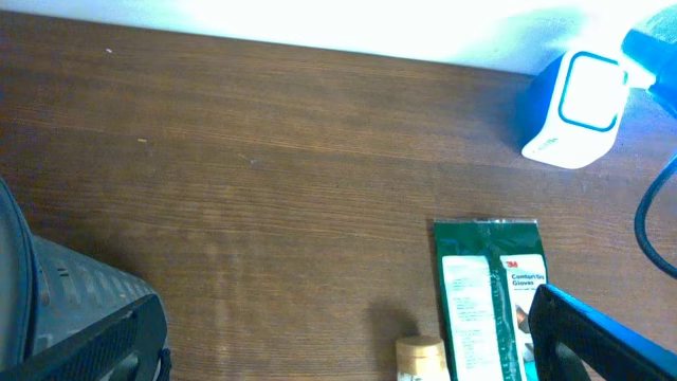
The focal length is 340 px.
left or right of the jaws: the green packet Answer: right
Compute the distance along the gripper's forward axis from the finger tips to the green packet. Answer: ~247 millimetres
